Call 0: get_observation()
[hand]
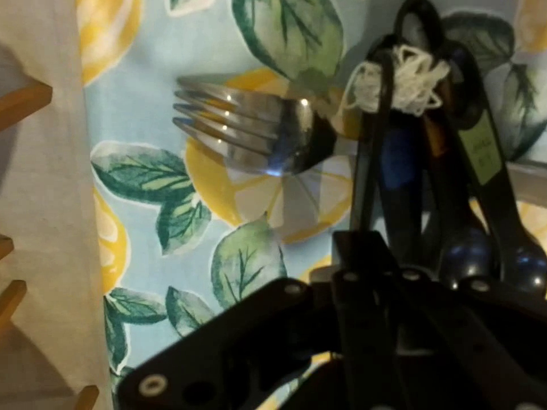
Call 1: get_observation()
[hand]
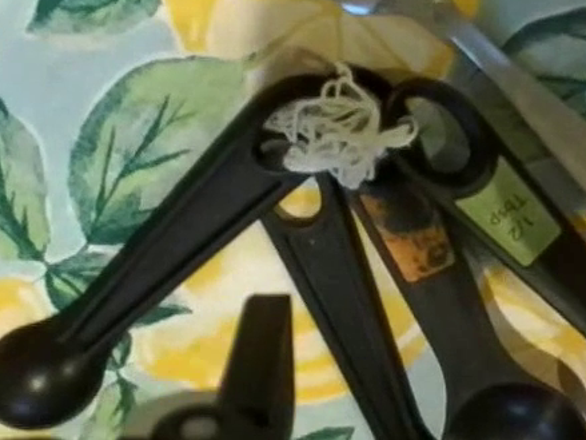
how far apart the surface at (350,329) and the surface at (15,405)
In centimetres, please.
9.4 cm
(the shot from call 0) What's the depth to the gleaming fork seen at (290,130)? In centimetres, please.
15.5 cm
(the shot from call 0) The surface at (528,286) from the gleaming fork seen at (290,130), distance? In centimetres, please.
10.1 cm
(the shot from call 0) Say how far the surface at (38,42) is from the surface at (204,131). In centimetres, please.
87.4 cm
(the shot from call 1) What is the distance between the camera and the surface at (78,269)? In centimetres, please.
26.5 cm
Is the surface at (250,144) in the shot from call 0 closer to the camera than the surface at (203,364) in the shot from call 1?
Yes
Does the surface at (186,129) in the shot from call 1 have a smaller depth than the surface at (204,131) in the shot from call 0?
No
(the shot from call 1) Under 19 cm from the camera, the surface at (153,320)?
No
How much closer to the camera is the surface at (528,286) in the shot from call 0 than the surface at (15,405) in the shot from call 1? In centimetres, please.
13.0 cm
